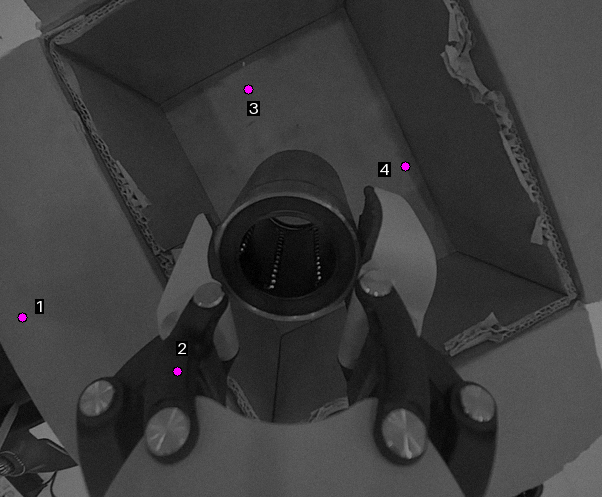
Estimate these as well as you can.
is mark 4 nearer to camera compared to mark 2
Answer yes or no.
No.
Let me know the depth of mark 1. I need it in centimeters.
19.2
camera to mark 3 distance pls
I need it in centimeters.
30.9
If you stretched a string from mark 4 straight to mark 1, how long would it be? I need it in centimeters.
34.3
